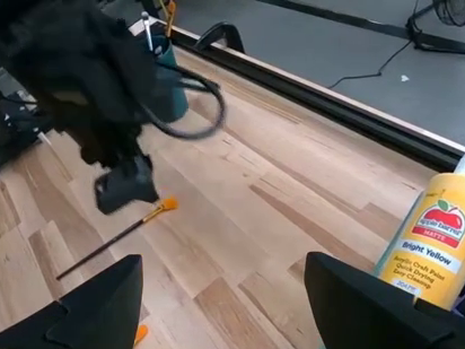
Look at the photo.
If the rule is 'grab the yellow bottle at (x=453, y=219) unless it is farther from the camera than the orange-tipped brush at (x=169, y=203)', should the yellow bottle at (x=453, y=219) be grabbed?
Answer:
Yes
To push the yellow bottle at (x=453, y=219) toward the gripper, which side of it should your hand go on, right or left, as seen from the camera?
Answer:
Right
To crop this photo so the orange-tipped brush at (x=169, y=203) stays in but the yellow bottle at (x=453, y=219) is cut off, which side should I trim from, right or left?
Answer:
Right
